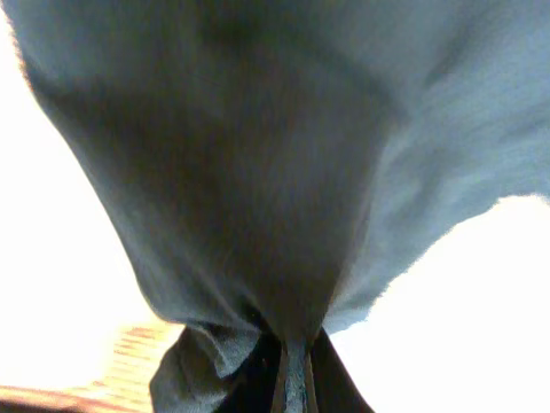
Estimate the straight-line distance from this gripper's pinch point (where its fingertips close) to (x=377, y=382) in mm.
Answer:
132

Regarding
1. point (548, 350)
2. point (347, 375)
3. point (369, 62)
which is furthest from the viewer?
point (548, 350)

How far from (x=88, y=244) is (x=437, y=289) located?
15.0 cm

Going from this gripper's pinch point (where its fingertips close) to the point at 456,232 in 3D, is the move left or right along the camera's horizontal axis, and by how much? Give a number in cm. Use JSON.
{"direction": "right", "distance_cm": 6.7}

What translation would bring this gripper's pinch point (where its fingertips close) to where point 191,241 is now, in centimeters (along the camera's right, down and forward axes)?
(-3.4, -2.2, 3.8)

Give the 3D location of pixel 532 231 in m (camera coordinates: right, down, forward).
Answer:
(0.101, 0.010, 0.139)

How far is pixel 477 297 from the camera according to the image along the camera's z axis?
160 mm

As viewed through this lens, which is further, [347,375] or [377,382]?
[377,382]

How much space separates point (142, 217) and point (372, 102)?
0.296 feet

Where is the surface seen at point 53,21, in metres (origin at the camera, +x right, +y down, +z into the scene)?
(-0.063, -0.053, 0.110)

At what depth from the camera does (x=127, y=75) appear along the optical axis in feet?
0.378

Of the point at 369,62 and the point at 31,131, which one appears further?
the point at 31,131

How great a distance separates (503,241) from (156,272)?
0.140 m

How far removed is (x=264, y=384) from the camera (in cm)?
6.2

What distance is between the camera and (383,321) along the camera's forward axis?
0.566 feet

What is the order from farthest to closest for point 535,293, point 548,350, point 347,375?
1. point 548,350
2. point 535,293
3. point 347,375

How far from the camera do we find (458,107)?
0.374 ft

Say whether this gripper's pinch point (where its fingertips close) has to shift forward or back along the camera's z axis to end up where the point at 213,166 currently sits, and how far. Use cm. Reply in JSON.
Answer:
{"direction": "forward", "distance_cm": 3.0}

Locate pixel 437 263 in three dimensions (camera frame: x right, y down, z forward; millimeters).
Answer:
(68, 24, 151)

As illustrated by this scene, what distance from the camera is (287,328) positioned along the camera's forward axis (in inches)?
3.35

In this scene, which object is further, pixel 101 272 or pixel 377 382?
pixel 377 382

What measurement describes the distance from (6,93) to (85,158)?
0.099 ft

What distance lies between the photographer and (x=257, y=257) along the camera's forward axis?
12.3 cm

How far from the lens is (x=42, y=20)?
0.361 feet

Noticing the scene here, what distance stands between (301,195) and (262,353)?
6.0 centimetres

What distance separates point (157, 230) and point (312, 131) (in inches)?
2.64

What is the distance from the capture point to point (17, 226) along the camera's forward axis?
15.5 cm
